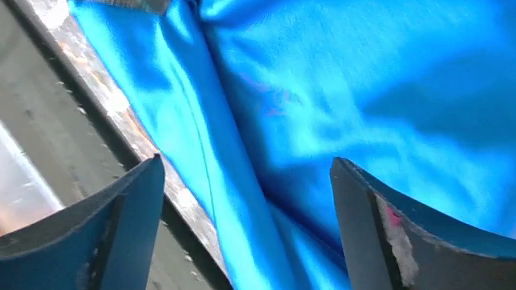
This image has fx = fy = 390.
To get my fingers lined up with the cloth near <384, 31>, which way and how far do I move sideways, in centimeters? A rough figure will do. Right by 6 centimeters
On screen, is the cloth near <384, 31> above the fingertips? Yes
